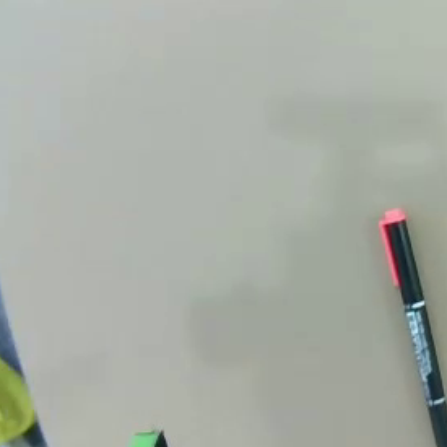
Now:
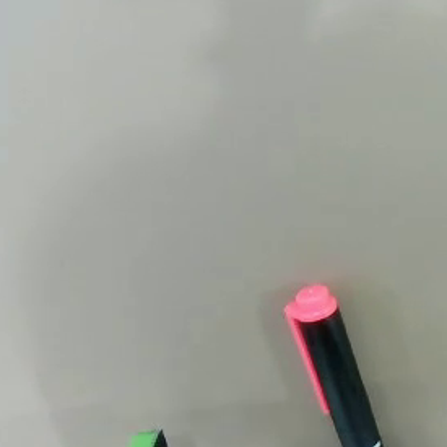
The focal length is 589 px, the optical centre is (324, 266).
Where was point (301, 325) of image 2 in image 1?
[386, 227]
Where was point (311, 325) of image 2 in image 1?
[391, 227]
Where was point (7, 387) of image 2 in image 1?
[214, 269]
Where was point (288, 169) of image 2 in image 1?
[384, 154]
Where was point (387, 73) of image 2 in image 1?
[430, 113]
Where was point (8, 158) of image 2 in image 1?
[246, 141]
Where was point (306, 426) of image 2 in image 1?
[384, 297]
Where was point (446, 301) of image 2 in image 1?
out of view
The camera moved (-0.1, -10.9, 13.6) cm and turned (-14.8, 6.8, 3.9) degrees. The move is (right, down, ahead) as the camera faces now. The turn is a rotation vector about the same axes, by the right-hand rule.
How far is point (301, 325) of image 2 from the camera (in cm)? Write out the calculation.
In image 1: (386, 227)
Lens distortion: small
Without the rotation = (386, 227) rotated by (14.8, -6.8, -3.9) degrees = (309, 67)
Disparity in y = 67 - 325 = -258 px
Pixels from centre = 67 - 266 = -199 px
Depth = (focal length * move down - pixels from centre * move ahead) / disparity = (589 * (-10.9) - (-199) * 13.6) / (-258) = (-6420.1 - (-2706.4)) / (-258) = -3713.7 / (-258) = 14.4 cm
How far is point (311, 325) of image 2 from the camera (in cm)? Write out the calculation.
In image 1: (391, 227)
Lens distortion: small
Without the rotation = (391, 227) rotated by (14.8, -6.8, -3.9) degrees = (314, 66)
Disparity in y = 66 - 325 = -259 px
Pixels from centre = 66 - 266 = -200 px
Depth = (focal length * move down - pixels from centre * move ahead) / disparity = (589 * (-10.9) - (-200) * 13.6) / (-259) = (-6420.1 - (-2720)) / (-259) = -3700.1 / (-259) = 14.3 cm
